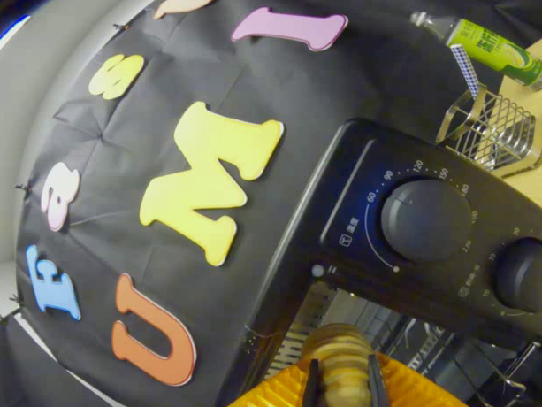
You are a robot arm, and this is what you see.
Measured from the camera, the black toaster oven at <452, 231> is 0.090 meters away.
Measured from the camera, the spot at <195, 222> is 0.644 meters away.
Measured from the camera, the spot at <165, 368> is 0.626 meters away.
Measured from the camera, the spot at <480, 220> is 0.095 meters away.
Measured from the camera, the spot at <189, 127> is 0.722 meters away.
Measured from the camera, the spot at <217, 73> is 0.723 meters away.
